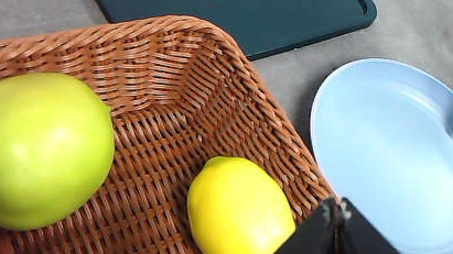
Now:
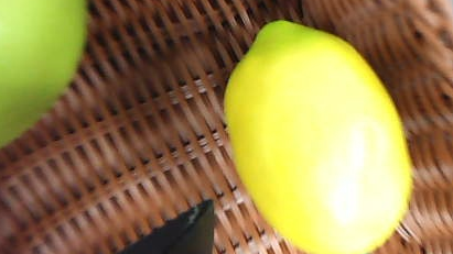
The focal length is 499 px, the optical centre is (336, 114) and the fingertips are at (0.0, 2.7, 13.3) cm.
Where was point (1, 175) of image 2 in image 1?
out of view
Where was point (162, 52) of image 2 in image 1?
[140, 189]
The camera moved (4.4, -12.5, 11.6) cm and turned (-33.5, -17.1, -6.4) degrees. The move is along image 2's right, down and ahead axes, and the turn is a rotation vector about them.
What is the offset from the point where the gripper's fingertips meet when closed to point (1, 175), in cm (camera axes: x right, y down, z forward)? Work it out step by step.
Match in image 1: out of view, so can't triangulate
Depth by eye ≈ 17.8 cm
Right of the camera = (x − centre x) × depth / focal length = (1 − 336) × 17.8 / 499 = -11.9 cm
Down from the camera = (y − centre y) × depth / focal length = (175 − 114) × 17.8 / 499 = 2.2 cm
From the fingertips = (right, down, depth) − fingertips = (-11.9, 2.2, 17.8) − (0.0, 2.7, 13.3) = (-11.9, -0.5, 4.5) cm
Would the fingertips close on that exact spot? no
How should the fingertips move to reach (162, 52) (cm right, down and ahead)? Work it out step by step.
Match in image 1: (140, 189)
Lens distortion: small
With the camera's turn undone = (140, 189) rotated by (33.5, 17.1, 6.4) degrees = (301, -130)
Parallax in y = -130 − 52 = -182 px
Pixels from centre = -130 − 114 = -244 px
Depth = (focal length × move down − pixels from centre × move ahead) / parallax = (499 × (-12.5) − (-244) × 11.6) / (-182) = (-6237.5 − (-2830.4)) / (-182) = -3407.1 / (-182) = 18.7 cm
Right of the camera = (x − centre x) × depth / focal length = (162 − 336) × 18.7 / 499 = -6.5 cm
Down from the camera = (y − centre y) × depth / focal length = (52 − 114) × 18.7 / 499 = -2.3 cm
From the fingertips = (right, down, depth) − fingertips = (-6.5, -2.3, 18.7) − (0.0, 2.7, 13.3) = (-6.5, -5.0, 5.4) cm
Would the fingertips close on that exact spot? no
